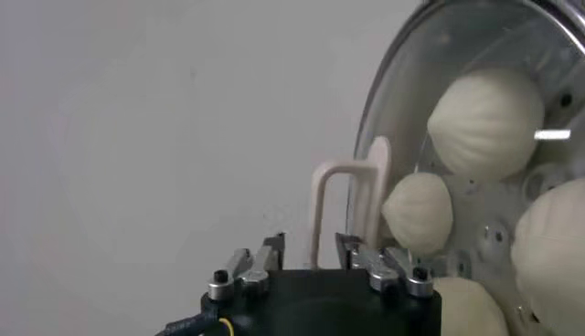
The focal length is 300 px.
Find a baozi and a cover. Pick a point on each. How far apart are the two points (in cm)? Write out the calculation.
Baozi: at (484, 123), depth ≈ 19.7 cm
Cover: at (457, 46), depth ≈ 23.3 cm
Offset across the image ≈ 6.6 cm
Depth offset = 23.3 − 19.7 = 3.6 cm
Straight-line distance = √(offset across the image² + depth offset²) = √(6.6² + 3.6²) = 7.5 cm
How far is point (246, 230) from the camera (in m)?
0.521
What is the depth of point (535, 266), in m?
0.133
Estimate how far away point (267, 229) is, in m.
0.523
